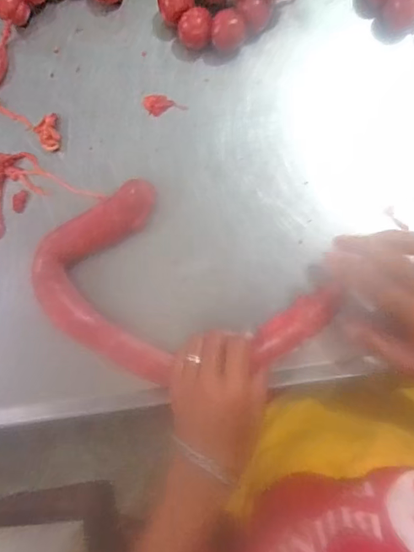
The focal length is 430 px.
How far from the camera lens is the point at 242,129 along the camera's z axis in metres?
0.436

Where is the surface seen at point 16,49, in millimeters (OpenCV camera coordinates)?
(-208, -246, 456)

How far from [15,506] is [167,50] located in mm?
1477

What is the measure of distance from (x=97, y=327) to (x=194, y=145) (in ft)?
0.691

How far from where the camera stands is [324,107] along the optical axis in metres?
0.434

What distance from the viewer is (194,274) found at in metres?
0.444

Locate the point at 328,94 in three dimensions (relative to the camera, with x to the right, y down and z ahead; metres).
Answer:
(0.124, -0.185, 0.433)

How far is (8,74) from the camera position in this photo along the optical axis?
0.454 m

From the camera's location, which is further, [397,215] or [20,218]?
[20,218]

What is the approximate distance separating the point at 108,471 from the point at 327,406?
1.151m

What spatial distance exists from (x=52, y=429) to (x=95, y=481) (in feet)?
0.703

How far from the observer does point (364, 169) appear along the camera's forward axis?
0.430 meters

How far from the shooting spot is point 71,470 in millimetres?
1433

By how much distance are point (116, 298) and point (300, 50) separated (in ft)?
1.026

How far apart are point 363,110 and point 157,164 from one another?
0.216 metres

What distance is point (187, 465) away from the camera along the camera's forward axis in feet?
1.204

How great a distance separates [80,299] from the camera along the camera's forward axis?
44.0cm

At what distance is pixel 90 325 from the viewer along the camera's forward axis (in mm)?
440

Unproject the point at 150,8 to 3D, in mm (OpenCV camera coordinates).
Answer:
(-59, -280, 438)
